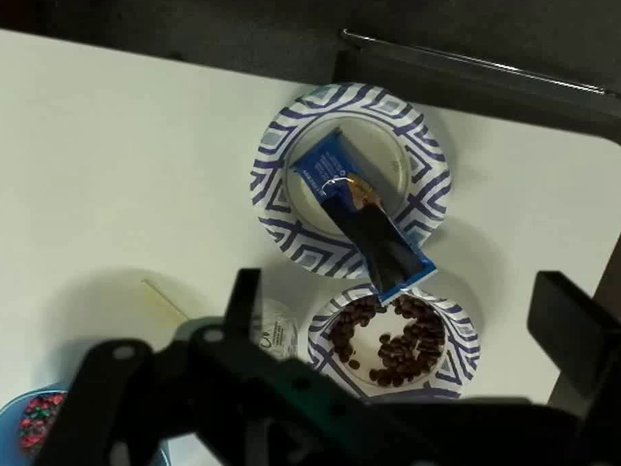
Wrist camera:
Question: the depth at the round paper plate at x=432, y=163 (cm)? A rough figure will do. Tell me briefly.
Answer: Around 36 cm.

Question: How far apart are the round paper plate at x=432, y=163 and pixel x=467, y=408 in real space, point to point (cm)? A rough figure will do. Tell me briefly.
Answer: roughly 29 cm

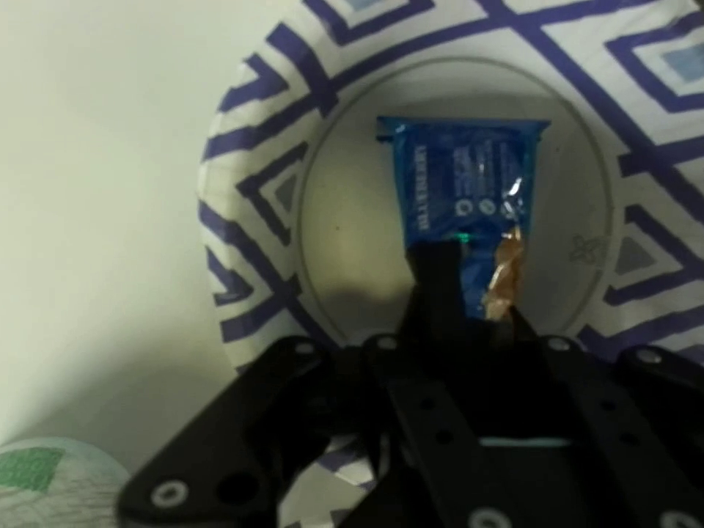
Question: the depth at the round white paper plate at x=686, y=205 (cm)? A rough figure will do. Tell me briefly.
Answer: Around 15 cm.

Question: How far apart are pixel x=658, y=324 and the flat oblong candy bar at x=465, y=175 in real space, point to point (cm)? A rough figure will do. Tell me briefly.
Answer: roughly 7 cm

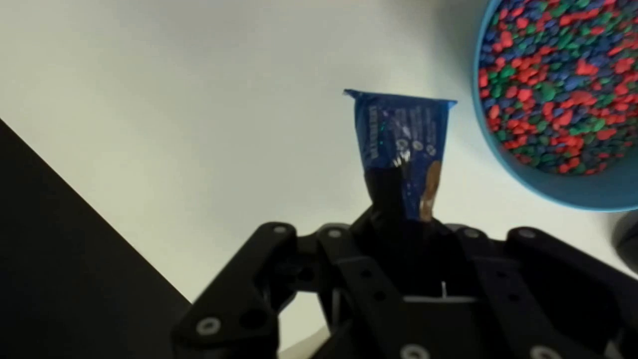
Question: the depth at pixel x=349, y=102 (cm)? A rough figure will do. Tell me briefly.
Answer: Around 28 cm.

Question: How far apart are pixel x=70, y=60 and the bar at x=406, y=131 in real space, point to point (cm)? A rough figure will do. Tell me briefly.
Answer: roughly 26 cm

